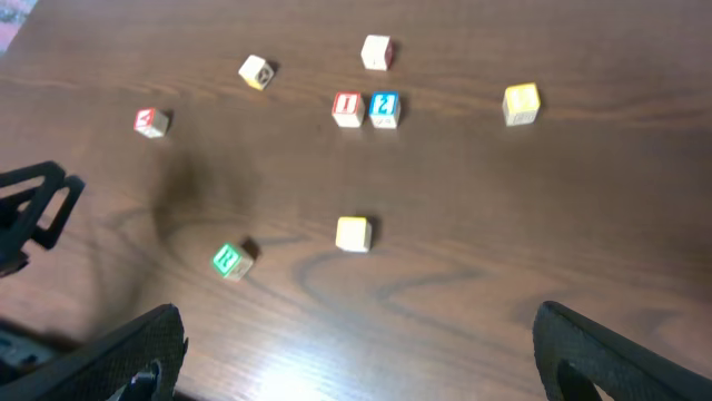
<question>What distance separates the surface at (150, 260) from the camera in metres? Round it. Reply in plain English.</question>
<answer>Close to 0.48 m.</answer>
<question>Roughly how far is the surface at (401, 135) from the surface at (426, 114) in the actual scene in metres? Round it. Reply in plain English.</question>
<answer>About 0.04 m.</answer>
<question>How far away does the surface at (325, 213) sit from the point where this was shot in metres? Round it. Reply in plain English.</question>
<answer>Approximately 0.43 m.</answer>
